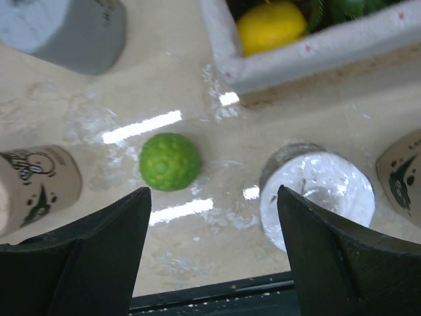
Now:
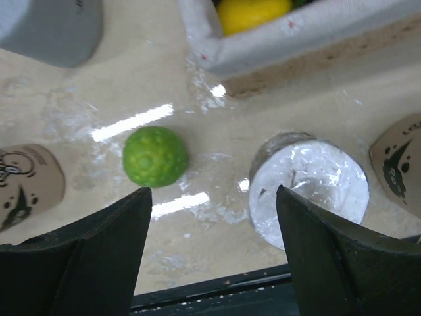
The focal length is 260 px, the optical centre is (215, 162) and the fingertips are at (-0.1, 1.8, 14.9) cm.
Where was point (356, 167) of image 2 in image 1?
[363, 178]
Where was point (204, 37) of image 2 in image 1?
[229, 56]
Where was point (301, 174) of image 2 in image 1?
[311, 183]
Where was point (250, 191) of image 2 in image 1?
[261, 198]
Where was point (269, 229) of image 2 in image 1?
[278, 234]
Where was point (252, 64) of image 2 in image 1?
[269, 81]
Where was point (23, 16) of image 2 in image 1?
[57, 28]
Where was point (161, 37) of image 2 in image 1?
[180, 49]
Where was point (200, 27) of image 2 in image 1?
[226, 47]
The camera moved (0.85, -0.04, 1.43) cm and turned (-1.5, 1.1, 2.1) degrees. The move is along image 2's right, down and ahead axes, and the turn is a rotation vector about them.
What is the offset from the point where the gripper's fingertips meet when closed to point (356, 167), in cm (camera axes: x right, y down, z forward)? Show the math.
Same point in image 1: (363, 178)
Lens distortion: small
With the camera's turn undone = (363, 178) rotated by (1.5, -1.1, -2.1) degrees = (357, 166)
Shift in x = 357 - 356 = 1 px, too small to triangulate
Estimated depth: about 20.7 cm
Right of the camera: about 11.4 cm
Down from the camera: about 0.4 cm
From the fingertips = (right, down, depth) - fingertips = (11.4, 0.4, 20.7) - (-0.1, 1.8, 14.9) = (11.5, -1.4, 5.8) cm
Is that point where the fingertips would close? no
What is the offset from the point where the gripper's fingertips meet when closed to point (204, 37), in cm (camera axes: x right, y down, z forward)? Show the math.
Same point in image 1: (229, 56)
Lens distortion: small
With the camera's turn undone = (229, 56) rotated by (1.5, -1.1, -2.1) degrees = (220, 48)
Shift in x = 220 - 204 = 16 px
Pixels from centre = 220 - 215 = 5 px
Depth = (focal length * move right - pixels from centre * move ahead) / shift = (260 * 0.85 - 5 * 1.43) / 16 = (221 - 7.15) / 16 = 213.85 / 16 = 13.4 cm
Right of the camera = (x - centre x) * depth / focal length = (204 - 215) * 13.4 / 260 = -0.6 cm
Down from the camera = (y - centre y) * depth / focal length = (37 - 162) * 13.4 / 260 = -6.4 cm
From the fingertips = (right, down, depth) - fingertips = (-0.6, -6.4, 13.4) - (-0.1, 1.8, 14.9) = (-0.5, -8.2, -1.5) cm
Is that point where the fingertips would close? no
